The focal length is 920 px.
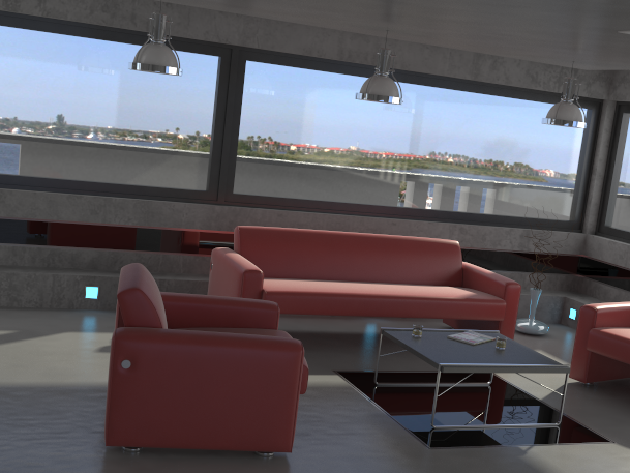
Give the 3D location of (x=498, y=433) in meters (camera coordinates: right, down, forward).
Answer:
(1.21, 1.30, 5.98)

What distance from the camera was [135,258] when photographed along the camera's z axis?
8.53 m

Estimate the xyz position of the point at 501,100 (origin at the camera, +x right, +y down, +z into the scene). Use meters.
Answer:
(1.98, -1.44, 9.76)

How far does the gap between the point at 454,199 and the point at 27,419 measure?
5639mm

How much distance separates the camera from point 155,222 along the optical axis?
28.0 feet

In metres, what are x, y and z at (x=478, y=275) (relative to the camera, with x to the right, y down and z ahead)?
(1.52, 0.37, 8.50)

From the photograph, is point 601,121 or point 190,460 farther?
point 601,121

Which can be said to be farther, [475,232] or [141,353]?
[475,232]

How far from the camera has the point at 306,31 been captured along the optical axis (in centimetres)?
875

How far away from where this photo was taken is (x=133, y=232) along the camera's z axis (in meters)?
8.50

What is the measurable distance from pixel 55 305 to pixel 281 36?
10.5 feet

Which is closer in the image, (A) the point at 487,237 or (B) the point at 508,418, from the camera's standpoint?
(B) the point at 508,418

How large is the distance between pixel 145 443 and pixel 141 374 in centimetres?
39

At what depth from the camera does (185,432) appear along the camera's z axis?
196 inches

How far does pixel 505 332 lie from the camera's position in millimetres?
8138

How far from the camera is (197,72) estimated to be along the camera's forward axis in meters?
8.61

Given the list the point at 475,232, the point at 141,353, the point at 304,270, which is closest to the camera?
the point at 141,353

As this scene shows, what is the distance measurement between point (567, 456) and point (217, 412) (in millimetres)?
2256

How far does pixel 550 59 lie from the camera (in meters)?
8.08

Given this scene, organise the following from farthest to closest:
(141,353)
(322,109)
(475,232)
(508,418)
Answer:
1. (475,232)
2. (322,109)
3. (508,418)
4. (141,353)

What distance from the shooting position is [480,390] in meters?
6.94

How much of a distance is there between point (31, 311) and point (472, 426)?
3.95 meters

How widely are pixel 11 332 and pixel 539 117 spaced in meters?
5.91
